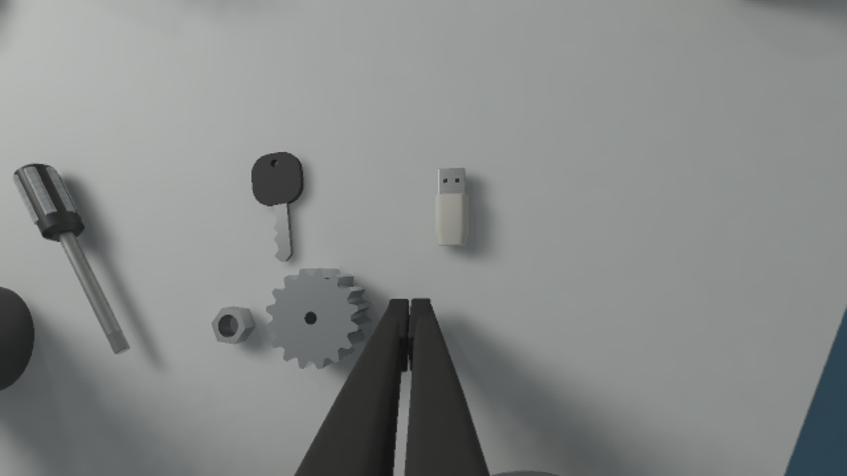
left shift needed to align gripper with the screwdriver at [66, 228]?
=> Yes.
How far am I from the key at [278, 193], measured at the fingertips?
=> Approx. 8.9 cm.
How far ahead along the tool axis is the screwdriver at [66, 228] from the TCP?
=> Approx. 4.2 cm.
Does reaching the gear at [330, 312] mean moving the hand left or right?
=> Left.
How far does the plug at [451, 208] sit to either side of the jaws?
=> 1.8 cm to the right.
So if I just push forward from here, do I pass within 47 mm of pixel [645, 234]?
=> No.
